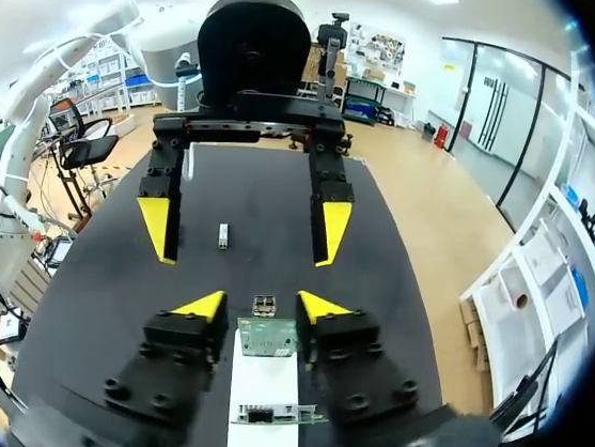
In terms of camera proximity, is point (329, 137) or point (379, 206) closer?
point (329, 137)

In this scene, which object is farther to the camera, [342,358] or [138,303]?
[138,303]

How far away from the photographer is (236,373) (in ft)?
0.728

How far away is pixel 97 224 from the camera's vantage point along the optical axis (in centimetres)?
34.1

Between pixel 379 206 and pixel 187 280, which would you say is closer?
pixel 187 280

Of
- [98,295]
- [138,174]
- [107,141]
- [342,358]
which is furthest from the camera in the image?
[107,141]

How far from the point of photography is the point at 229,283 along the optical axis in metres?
0.319

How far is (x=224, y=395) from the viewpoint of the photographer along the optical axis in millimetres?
202

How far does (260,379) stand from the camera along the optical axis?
0.729 ft

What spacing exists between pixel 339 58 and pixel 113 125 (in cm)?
335.2

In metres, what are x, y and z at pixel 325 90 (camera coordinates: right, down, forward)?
(0.312, -1.312, 1.958)

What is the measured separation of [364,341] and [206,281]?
0.958 ft

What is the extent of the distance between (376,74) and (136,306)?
453.9cm

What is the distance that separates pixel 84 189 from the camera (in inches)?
49.60

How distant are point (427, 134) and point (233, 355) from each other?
15.409 feet

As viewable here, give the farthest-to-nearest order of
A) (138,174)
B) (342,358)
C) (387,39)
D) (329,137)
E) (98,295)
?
(387,39)
(138,174)
(98,295)
(329,137)
(342,358)

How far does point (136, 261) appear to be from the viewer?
308 millimetres

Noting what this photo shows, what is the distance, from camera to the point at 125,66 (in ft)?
8.478

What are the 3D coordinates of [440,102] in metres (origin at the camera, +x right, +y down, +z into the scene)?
(3.050, -2.398, 3.456)

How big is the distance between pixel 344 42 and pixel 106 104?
15.269ft

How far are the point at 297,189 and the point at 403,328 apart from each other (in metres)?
0.365

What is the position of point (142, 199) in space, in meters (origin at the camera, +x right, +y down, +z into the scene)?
(-0.086, -0.013, 0.104)

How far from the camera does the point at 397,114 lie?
3691 mm
